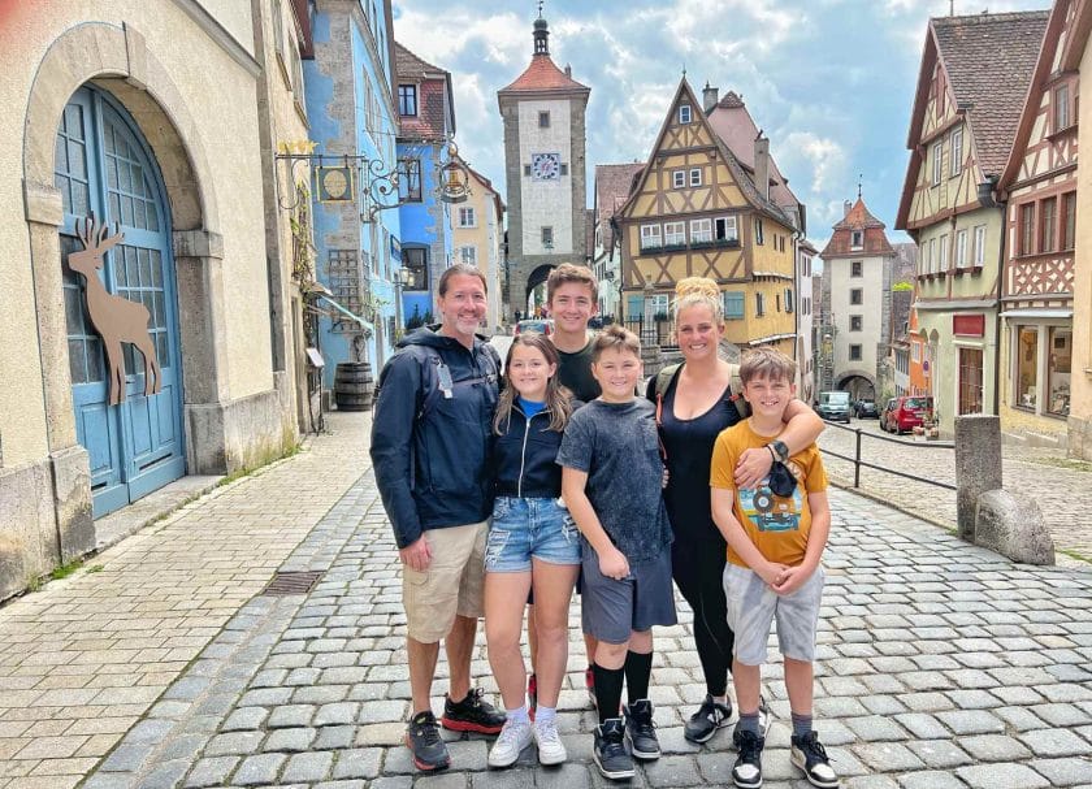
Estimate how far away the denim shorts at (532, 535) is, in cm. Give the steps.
Edges: (487, 537), (578, 537)
Actual span ≈ 35.6 cm
Span in the image = 578 − 487 = 91 px
Focal length ≈ 830 px
Distance from the camera = focal length × actual span / span in the image = 830 × 35.6 / 91 = 324.7 cm
